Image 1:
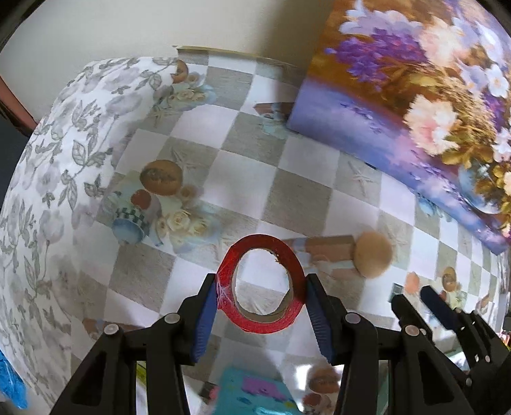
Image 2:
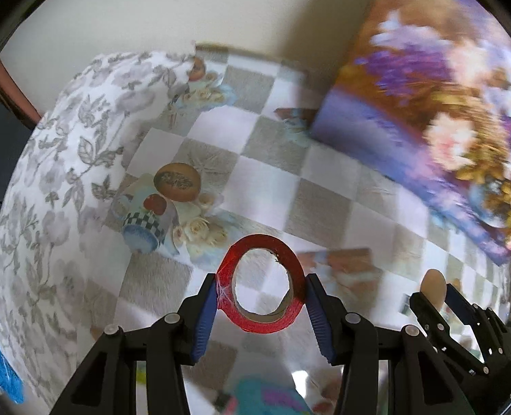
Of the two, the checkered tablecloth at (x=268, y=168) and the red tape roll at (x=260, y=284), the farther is the checkered tablecloth.
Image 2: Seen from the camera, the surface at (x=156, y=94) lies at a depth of 23.4 cm.
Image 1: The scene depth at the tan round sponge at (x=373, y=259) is 20.7 cm.
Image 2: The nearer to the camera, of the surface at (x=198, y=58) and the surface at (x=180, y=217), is the surface at (x=180, y=217).
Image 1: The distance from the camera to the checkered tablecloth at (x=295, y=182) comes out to 22.3 cm.
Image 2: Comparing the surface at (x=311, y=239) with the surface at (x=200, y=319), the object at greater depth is the surface at (x=311, y=239).
